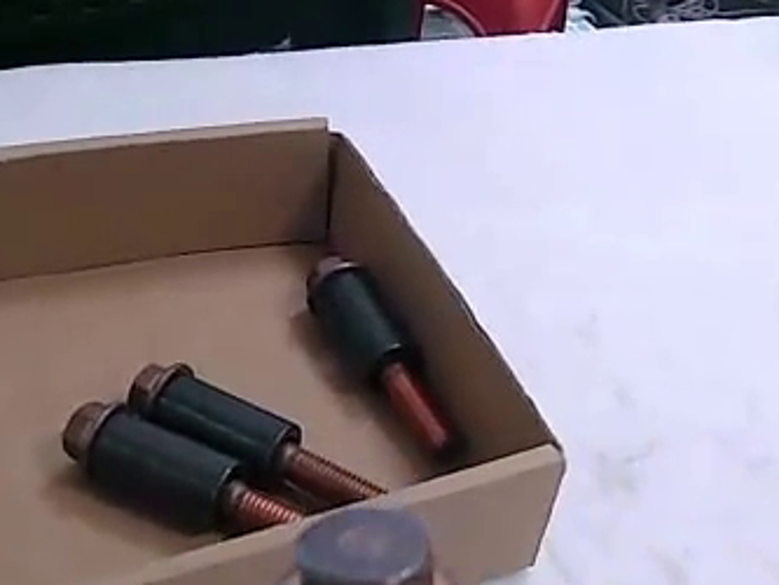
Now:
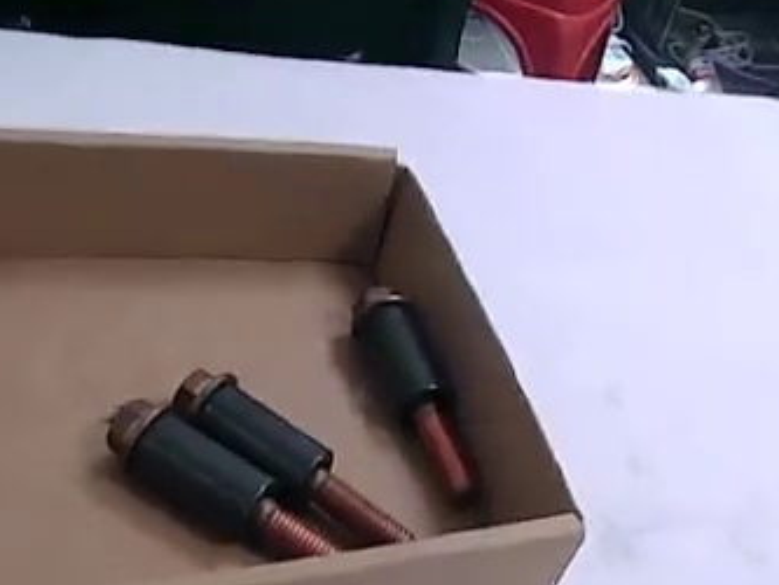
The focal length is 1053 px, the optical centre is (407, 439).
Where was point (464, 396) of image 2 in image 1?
[429, 351]
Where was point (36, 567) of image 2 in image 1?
out of view
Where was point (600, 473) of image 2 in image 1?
[585, 409]
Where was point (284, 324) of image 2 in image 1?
[239, 310]
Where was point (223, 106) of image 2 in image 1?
[156, 110]
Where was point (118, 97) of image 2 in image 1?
[48, 118]
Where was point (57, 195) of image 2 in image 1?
out of view
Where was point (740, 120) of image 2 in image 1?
[690, 43]
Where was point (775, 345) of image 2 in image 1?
[755, 255]
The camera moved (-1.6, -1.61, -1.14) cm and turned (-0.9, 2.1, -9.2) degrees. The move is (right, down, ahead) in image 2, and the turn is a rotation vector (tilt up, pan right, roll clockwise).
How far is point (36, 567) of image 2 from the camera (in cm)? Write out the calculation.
Match in image 1: out of view, so can't triangulate
Depth by eye ~ 24.3 cm
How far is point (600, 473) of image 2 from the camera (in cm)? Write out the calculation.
Match in image 1: (585, 409)
Lens distortion: small
With the camera's turn undone = (585, 409) rotated by (0.9, -2.1, 9.2) degrees = (550, 418)
Shift in y = 418 - 473 = -55 px
Pixels from centre = 418 - 439 = -21 px
Depth = (focal length * move down - pixels from centre * move ahead) / shift = (1053 * (-1.61) - (-21) * (-1.14)) / (-55) = (-1695.33 - 23.94) / (-55) = -1719.27 / (-55) = 31.3 cm
